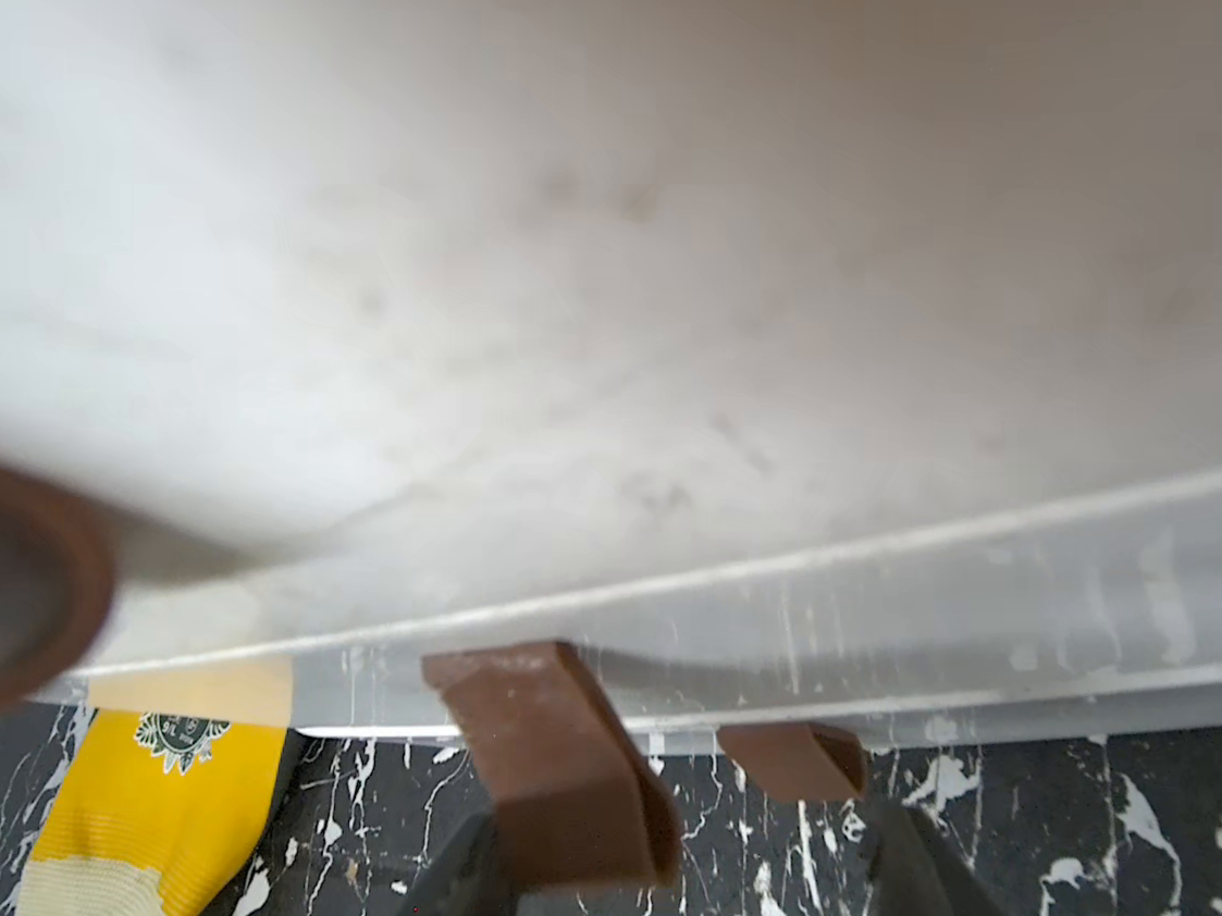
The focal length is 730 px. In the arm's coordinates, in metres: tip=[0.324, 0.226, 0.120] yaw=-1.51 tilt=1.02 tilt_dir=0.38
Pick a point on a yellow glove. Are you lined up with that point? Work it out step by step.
Yellow glove: pixel (171, 788)
Where the gripper would land if lowered straight down: (734, 851)
Error right in the image ~ -0.270 m
Error up in the image ~ 0.014 m
Image right, in the arm's axes = (cos(yaw), sin(yaw)) = (cos(-1.51), sin(-1.51)) = (0.061, -0.998)
Image up, in the arm's axes = (-sin(yaw), cos(yaw)) = (0.998, 0.061)
Move = error right * image right + error up * image up = -0.270 * (0.061, -0.998) + 0.014 * (0.998, 0.061) = (-0.002, 0.270) m
New position = tip + move = (0.324, 0.226) + (-0.002, 0.270) = (0.322, 0.496) m
Length of the move = sqrt((-0.002)**2 + 0.270**2) = 0.270 m
Lined up (within 0.02 m)? 0.270 >= 0.02, so no
